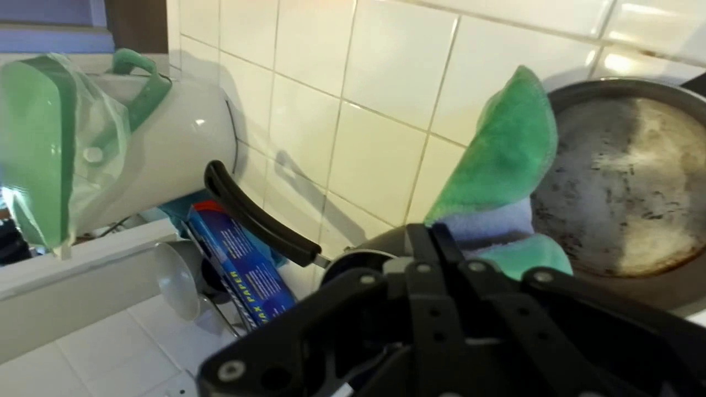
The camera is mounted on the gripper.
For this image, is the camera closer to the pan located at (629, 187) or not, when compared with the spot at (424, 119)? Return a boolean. true
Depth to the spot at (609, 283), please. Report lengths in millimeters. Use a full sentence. Seen from the camera, the spot at (609, 283) lies at a depth of 313mm.
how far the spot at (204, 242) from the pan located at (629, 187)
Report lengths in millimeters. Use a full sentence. The vector from the spot at (204, 242) to the pan located at (629, 187) has a length of 524mm.
